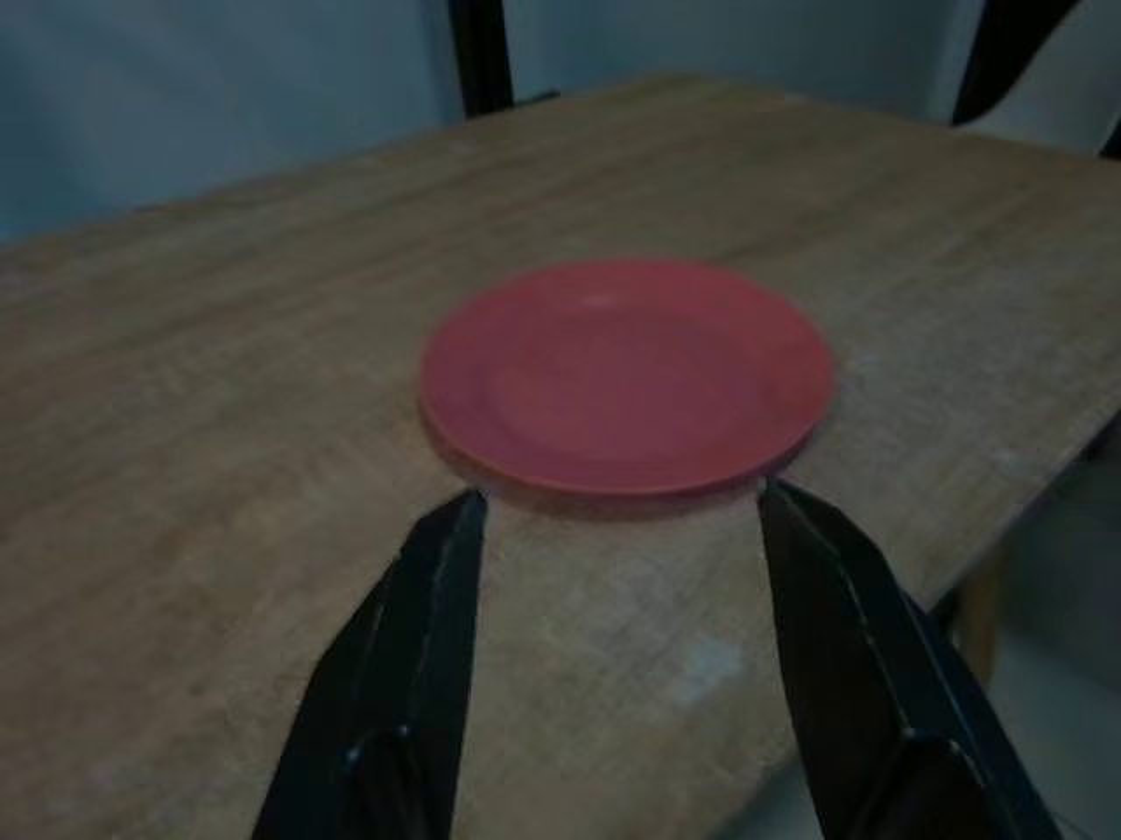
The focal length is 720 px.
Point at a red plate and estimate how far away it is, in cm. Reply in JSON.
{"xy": [617, 377], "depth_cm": 35.3}
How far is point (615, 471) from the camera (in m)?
0.291
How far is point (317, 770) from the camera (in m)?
0.061
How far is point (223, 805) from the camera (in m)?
0.202
